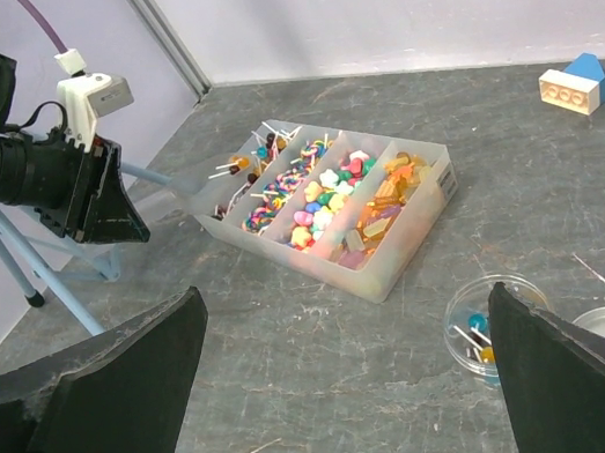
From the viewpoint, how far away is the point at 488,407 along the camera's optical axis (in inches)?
14.74

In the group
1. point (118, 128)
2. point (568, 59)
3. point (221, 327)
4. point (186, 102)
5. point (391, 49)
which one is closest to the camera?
point (221, 327)

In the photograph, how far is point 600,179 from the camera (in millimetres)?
460

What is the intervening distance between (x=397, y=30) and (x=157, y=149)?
511 mm

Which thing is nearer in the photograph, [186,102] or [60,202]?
[60,202]

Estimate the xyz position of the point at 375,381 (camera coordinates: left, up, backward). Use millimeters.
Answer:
(-65, -138, -434)

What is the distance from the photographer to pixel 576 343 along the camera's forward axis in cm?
9.2

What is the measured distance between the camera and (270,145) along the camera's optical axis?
681 mm

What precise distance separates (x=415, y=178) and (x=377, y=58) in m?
0.32

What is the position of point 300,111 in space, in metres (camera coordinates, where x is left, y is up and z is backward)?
(0.001, 0.179, -0.788)

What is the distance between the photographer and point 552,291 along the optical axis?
410mm

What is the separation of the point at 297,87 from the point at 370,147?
0.979 feet

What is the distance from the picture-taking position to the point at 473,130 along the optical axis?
1.925 feet

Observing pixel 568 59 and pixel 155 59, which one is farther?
pixel 155 59

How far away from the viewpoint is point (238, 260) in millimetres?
622

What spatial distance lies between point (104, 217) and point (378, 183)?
0.28 metres

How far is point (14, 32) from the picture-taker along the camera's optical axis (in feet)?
2.59

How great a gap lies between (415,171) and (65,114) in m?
0.34

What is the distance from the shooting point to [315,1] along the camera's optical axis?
0.76m

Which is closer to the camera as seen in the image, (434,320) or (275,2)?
(434,320)

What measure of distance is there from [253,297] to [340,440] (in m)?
0.20

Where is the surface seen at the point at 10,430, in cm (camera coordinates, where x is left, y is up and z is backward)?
(3.8, -2.7, -6.8)

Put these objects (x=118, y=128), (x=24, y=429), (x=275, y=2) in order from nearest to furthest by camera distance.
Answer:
1. (x=24, y=429)
2. (x=275, y=2)
3. (x=118, y=128)
